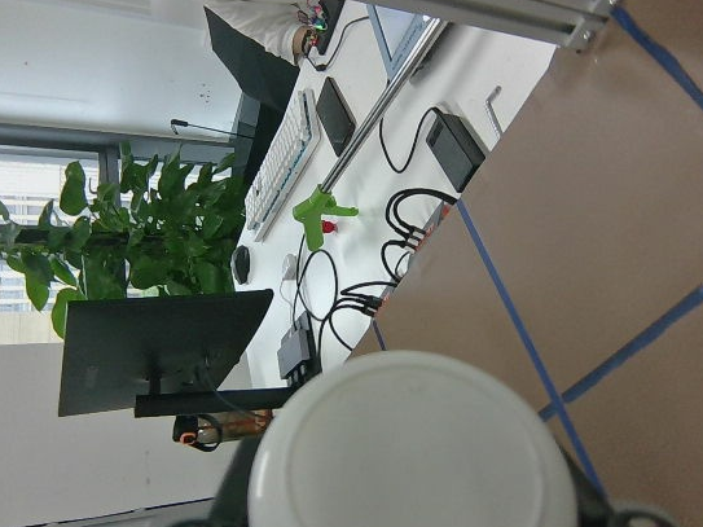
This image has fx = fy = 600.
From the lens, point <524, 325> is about 56.2 cm away.
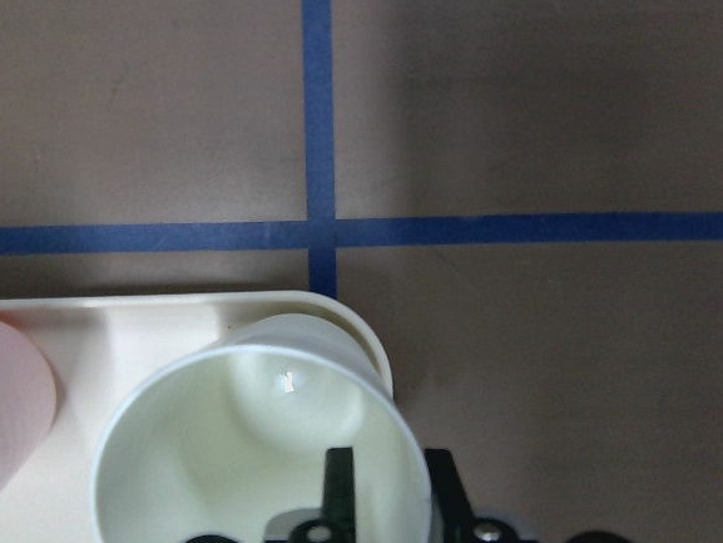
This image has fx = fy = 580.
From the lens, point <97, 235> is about 20.5 cm away.
